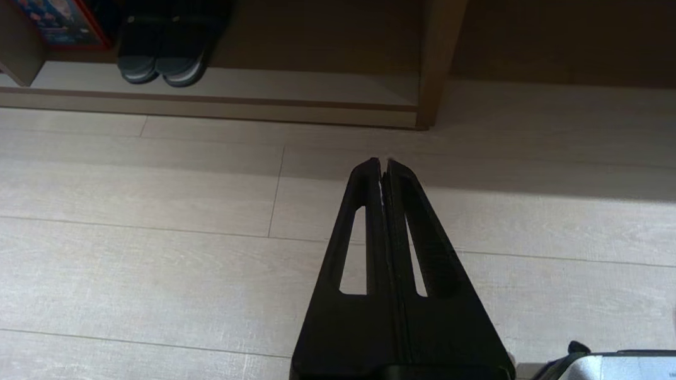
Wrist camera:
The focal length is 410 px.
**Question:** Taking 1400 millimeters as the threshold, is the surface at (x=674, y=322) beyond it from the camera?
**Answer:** Nope.

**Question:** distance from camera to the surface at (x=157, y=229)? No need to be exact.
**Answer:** About 770 millimeters.

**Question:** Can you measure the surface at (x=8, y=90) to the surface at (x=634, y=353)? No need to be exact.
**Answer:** About 1136 millimeters.

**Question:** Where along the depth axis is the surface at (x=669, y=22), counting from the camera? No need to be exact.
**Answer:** About 908 millimeters.

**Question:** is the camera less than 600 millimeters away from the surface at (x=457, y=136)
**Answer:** Nope.

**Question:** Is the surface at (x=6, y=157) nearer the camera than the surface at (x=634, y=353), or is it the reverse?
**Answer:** The surface at (x=634, y=353).

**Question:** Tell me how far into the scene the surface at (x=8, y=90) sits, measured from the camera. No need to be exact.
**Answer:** About 849 millimeters.

